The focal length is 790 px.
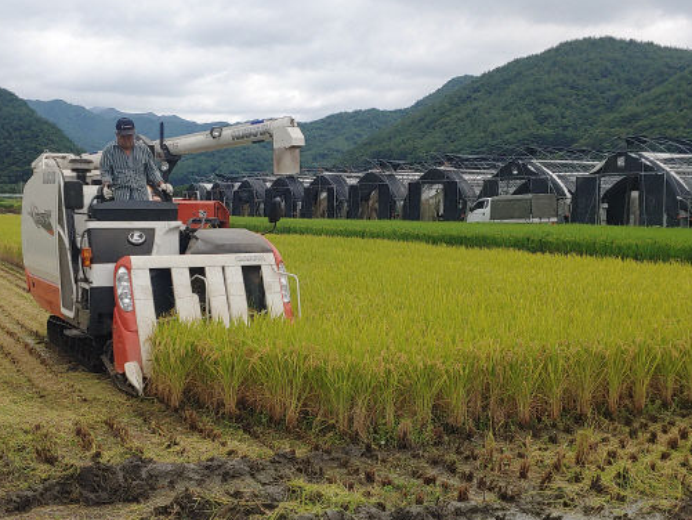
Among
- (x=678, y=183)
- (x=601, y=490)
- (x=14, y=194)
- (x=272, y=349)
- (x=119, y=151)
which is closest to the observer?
(x=601, y=490)

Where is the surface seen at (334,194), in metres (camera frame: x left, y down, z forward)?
(0.57, -3.29, 39.99)

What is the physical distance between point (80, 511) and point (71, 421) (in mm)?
1719

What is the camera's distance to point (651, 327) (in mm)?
6579

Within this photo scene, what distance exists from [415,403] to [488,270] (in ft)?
21.4

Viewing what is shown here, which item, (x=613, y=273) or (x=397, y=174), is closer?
(x=613, y=273)

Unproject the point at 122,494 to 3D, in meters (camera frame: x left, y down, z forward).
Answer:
(1.19, 1.24, 4.11)

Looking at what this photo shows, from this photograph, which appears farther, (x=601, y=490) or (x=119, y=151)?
(x=119, y=151)

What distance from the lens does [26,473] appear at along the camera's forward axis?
175 inches

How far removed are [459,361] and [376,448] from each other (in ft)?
2.78

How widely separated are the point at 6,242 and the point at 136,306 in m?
16.3

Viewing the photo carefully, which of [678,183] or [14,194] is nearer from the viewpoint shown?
[678,183]

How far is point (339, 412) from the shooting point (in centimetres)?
523

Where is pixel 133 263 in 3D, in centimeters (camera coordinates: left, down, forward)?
(170, 3, 628)

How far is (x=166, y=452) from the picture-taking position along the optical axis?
4.86 m

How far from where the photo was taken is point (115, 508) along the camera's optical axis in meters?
3.99

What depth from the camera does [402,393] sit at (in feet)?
17.7

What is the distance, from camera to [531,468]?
469 centimetres

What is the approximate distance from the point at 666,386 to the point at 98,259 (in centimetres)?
476

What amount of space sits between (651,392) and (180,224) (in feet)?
14.1

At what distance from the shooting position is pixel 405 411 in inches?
212

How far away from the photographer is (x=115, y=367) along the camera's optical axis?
251 inches

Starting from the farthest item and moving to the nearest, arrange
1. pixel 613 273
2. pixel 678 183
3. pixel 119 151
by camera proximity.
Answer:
pixel 678 183 > pixel 613 273 > pixel 119 151
